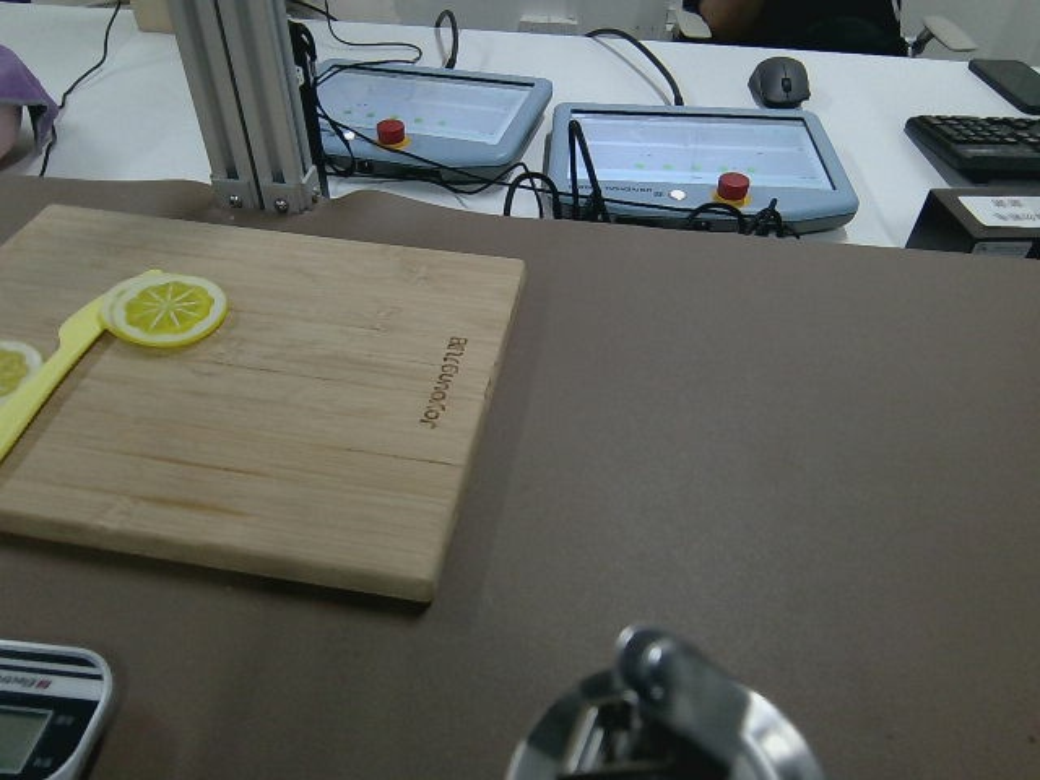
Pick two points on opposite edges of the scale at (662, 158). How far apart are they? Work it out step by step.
True span ≈ 29.5 cm
Edge pixels: (548, 161), (844, 172)
Apparent span = sqrt((844 - 548)^2 + (172 - 161)^2) = 296 px
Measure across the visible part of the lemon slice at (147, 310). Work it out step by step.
True span ≈ 6.5 cm
Edge pixels: (103, 310), (226, 310)
Apparent span = 226 - 103 = 123 px
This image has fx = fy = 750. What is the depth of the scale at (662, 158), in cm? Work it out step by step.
Distance = focal length * true span / apparent span = 750 * 29.5 / 296 = 74.7 cm
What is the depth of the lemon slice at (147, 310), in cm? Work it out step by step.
Distance = focal length * true span / apparent span = 750 * 6.5 / 123 = 39.6 cm
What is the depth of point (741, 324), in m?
0.460
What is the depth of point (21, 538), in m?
0.337
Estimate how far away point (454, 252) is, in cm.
48.2
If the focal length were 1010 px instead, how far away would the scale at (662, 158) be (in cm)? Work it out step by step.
Distance = focal length * true span / apparent span = 1010 * 29.5 / 296 = 100.7 cm
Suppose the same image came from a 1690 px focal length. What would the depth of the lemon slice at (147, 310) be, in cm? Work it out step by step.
Distance = focal length * true span / apparent span = 1690 * 6.5 / 123 = 89.3 cm
